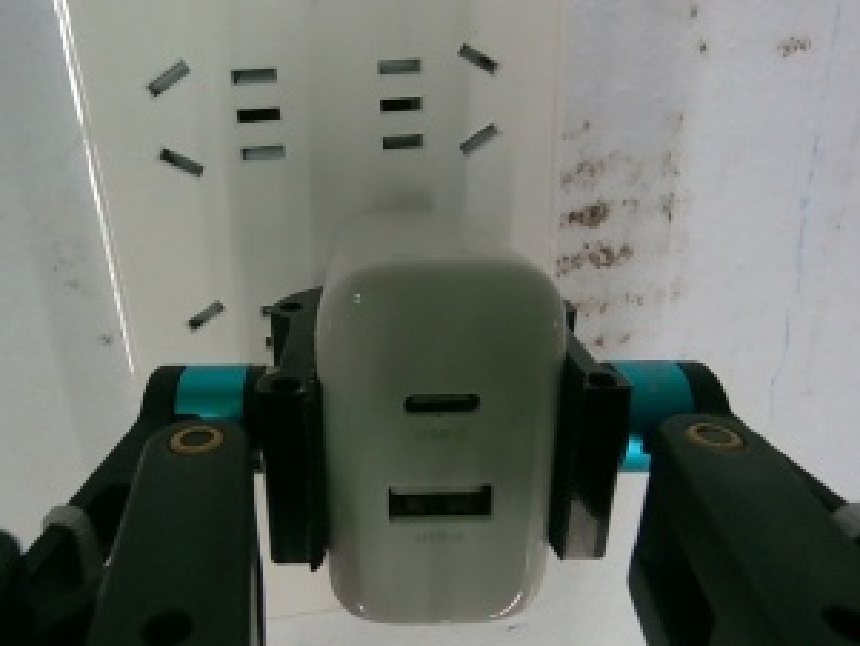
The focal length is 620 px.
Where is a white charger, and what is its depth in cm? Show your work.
Location: (438, 330)
Edge pixels: (324, 417), (555, 417)
Size in the image = 555 - 324 = 231 px
Physical size ≈ 3.1 cm
Depth = focal length · physical size / size in the image = 620 · 3.1 / 231 = 8.3 cm
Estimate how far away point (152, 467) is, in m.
0.07
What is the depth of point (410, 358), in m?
0.08
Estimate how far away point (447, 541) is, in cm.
8.7
